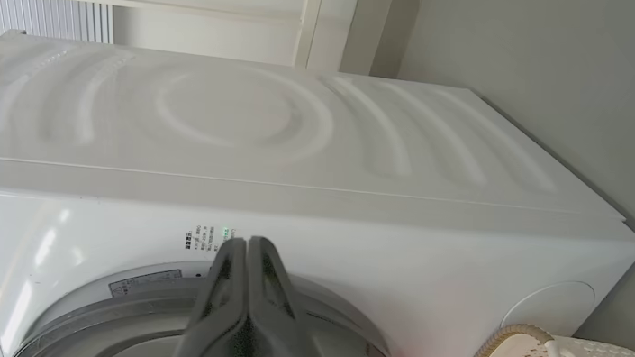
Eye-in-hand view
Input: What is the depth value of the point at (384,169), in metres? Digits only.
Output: 0.523
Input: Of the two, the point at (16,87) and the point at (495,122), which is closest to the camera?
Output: point at (16,87)
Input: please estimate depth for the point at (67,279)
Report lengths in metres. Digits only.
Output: 0.413
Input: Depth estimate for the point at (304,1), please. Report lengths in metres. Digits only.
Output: 1.143
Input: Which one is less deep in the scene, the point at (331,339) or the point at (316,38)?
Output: point at (331,339)
